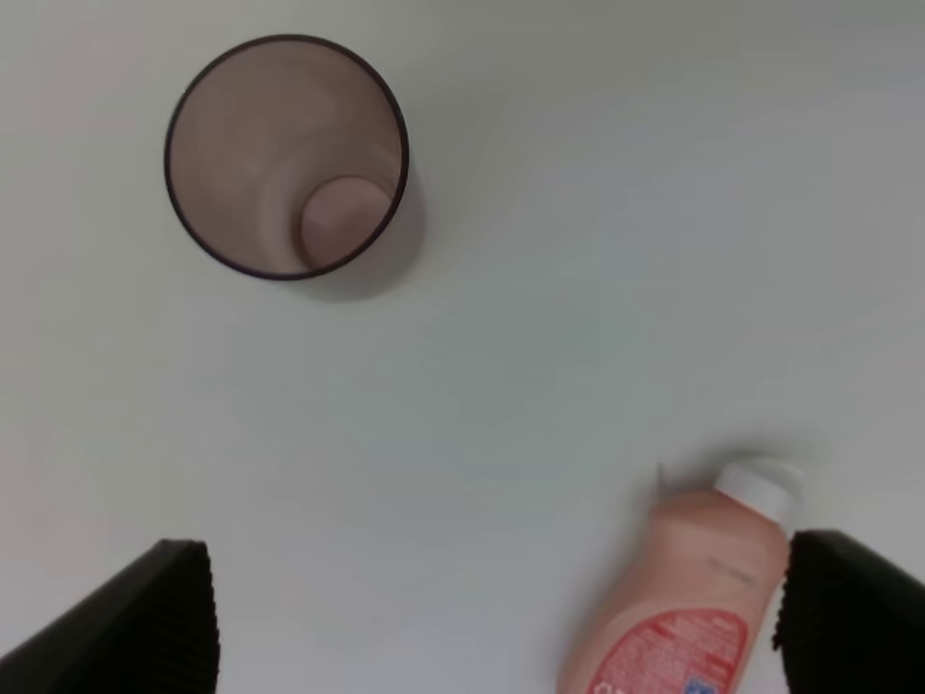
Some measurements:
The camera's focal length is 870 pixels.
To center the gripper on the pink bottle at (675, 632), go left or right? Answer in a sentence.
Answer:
The lateral correction needed for the pink bottle at (675, 632) is to the right.
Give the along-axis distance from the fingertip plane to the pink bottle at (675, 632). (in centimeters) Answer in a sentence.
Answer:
Along the tool axis, the pink bottle at (675, 632) sits beyond the tool tip by 13.9 cm.
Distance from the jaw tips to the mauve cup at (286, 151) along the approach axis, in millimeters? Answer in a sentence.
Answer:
In the pointing direction, the distance still to close between the jaws and the mauve cup at (286, 151) is 212 mm.
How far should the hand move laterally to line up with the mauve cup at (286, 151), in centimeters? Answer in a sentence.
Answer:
For the fingers to line up with the mauve cup at (286, 151), the hand should shift 6.7 cm to the left.
